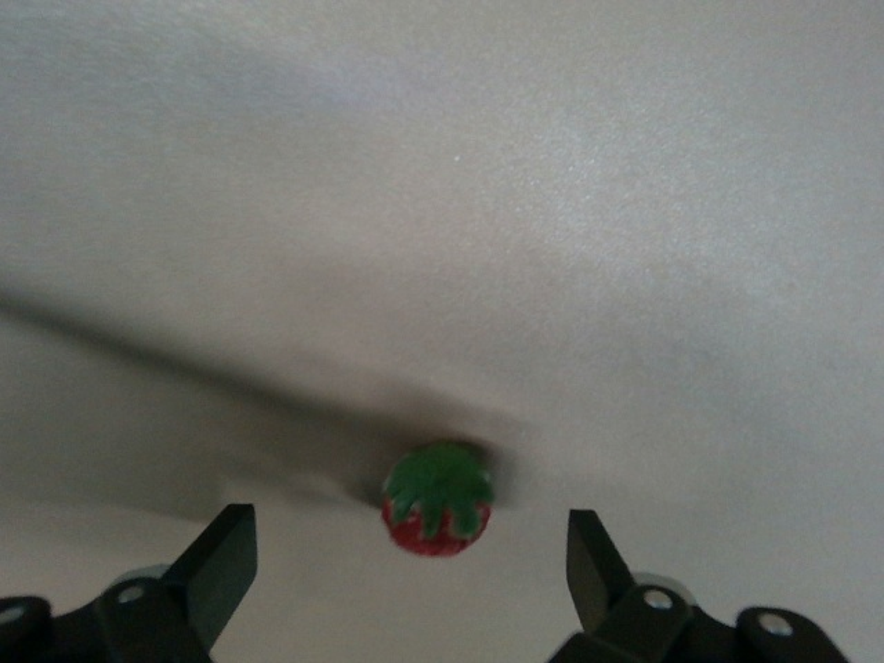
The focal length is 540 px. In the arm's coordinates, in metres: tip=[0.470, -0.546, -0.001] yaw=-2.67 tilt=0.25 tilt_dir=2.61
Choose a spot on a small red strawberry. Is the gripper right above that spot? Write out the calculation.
Small red strawberry: at (437, 489)
Going straight down, the gripper lands at: (411, 527)
Offset right in the image: about 0.007 m
Offset up in the image: about 0.027 m
Image right, in the arm's axes = (cos(yaw), sin(yaw)) = (cos(-2.67), sin(-2.67)) = (-0.891, -0.454)
Image up, in the arm's axes = (-sin(yaw), cos(yaw)) = (0.454, -0.891)
Move = offset right * image right + offset up * image up = 0.007 * (-0.891, -0.454) + 0.027 * (0.454, -0.891) = (0.006, -0.027) m
Target = tip + move = (0.470, -0.546) + (0.006, -0.027) = (0.476, -0.573) m
Distance to move = sqrt(0.006^2 + (-0.027)^2) = 0.028 m
Lined up (within 0.02 m)? 0.028 >= 0.02, so no
